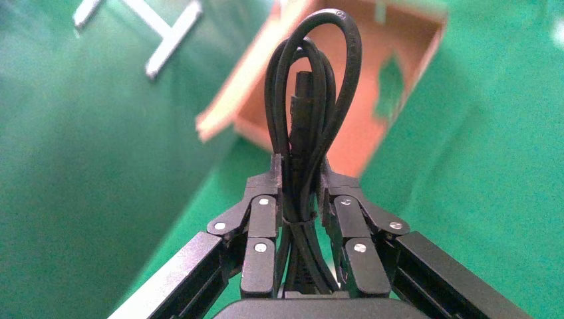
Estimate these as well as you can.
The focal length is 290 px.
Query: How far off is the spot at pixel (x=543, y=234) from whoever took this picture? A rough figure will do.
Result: About 30 centimetres.
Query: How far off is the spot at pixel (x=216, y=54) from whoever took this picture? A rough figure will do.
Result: About 131 centimetres.
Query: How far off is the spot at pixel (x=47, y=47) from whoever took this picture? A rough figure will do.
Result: About 169 centimetres.
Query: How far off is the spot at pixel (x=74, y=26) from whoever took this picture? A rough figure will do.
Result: About 166 centimetres.
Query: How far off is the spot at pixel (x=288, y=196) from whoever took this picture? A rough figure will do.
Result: About 16 centimetres.
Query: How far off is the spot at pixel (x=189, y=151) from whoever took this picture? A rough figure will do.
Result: About 124 centimetres.
